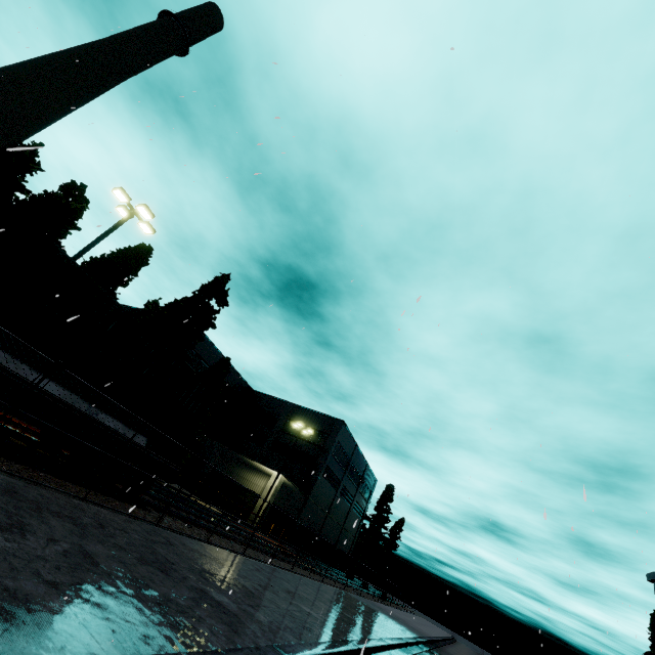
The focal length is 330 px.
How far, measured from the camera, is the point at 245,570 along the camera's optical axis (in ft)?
32.9

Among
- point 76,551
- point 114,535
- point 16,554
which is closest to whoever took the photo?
point 16,554

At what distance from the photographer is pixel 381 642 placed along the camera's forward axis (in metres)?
11.1

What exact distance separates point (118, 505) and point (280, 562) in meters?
11.4

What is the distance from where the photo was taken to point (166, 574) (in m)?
5.77

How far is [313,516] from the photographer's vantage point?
40250 mm

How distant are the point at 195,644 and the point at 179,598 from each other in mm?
1340

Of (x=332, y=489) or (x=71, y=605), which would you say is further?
(x=332, y=489)

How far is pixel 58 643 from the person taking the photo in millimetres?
2725

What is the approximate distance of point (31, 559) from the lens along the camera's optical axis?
3.75 meters

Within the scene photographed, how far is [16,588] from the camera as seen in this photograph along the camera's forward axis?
3096mm

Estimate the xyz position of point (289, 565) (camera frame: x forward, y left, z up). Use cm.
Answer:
(1795, 210, -1304)

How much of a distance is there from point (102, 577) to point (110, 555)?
1054 millimetres

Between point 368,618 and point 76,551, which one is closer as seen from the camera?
point 76,551

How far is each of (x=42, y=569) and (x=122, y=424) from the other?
634 cm

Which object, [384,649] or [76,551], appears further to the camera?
[384,649]

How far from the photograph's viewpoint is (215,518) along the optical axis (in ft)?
63.6

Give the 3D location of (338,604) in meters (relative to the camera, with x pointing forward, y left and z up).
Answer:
(14.36, -0.47, -12.14)

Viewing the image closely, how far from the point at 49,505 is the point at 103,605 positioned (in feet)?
10.8

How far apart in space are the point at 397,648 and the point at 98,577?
14439 millimetres

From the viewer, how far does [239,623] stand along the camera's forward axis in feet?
18.0

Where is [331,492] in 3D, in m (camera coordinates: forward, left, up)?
(43.66, -0.48, -22.03)

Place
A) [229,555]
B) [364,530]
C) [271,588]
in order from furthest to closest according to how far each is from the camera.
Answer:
1. [364,530]
2. [229,555]
3. [271,588]
